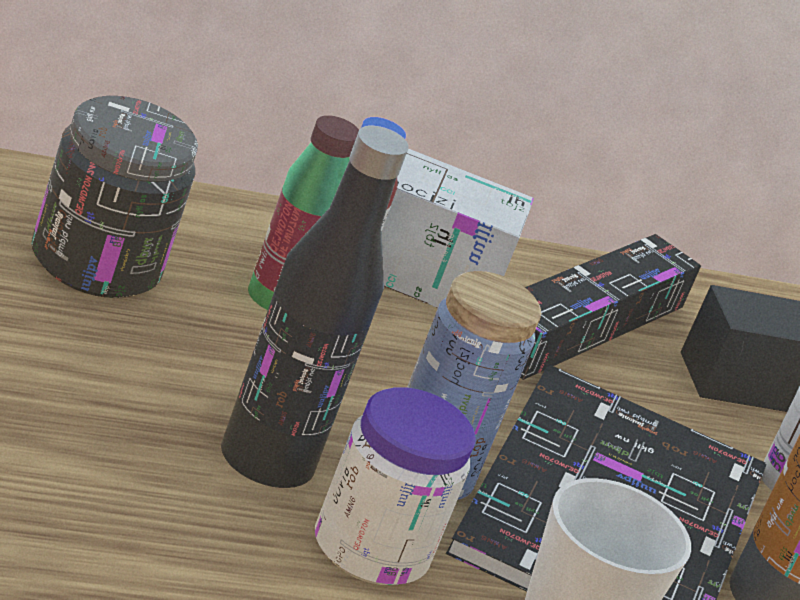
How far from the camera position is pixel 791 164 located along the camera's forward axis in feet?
7.705

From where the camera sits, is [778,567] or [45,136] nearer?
[778,567]

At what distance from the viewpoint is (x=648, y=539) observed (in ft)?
5.061

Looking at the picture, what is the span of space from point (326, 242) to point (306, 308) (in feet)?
0.134

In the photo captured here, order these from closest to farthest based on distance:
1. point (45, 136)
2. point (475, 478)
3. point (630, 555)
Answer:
point (630, 555) → point (475, 478) → point (45, 136)

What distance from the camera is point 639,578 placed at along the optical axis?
147.7cm

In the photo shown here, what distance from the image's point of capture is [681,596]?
1.640 meters

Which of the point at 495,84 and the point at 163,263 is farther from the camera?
the point at 495,84

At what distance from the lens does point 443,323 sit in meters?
1.606

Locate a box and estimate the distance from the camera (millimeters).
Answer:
[607, 299], 1859 millimeters

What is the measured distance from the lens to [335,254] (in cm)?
154.7

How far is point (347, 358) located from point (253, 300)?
219 mm

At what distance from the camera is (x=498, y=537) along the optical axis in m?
1.630

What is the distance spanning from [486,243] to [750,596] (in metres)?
0.315

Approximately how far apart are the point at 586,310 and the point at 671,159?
20.12 inches

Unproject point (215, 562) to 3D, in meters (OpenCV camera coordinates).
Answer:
(-0.106, 0.150, 1.544)

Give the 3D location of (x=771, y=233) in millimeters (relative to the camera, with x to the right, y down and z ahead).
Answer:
(329, -59, 2388)

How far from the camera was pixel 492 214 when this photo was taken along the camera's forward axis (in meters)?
1.830
